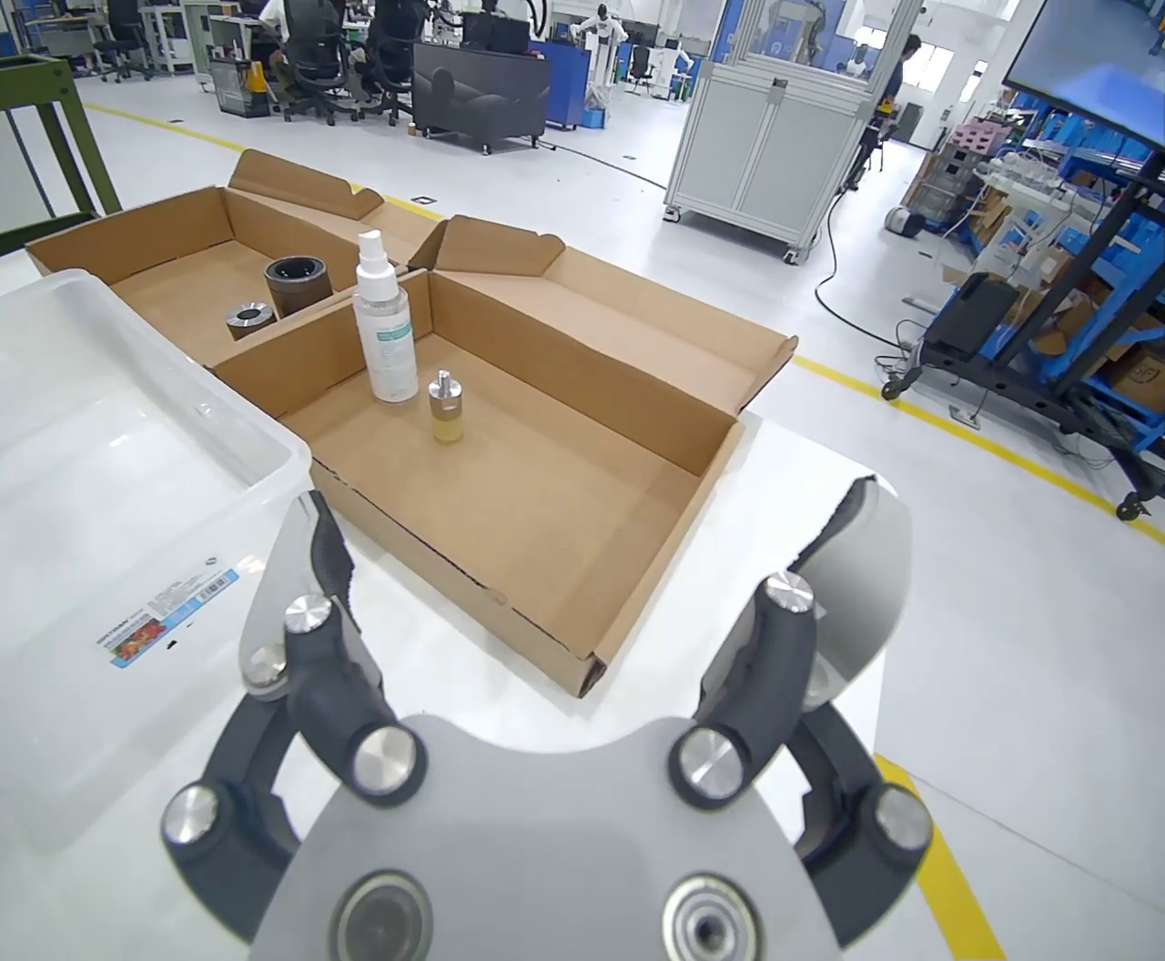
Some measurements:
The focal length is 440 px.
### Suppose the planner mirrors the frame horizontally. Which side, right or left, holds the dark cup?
Right.

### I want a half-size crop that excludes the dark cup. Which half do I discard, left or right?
Left.

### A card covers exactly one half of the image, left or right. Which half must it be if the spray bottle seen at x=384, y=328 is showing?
Right.

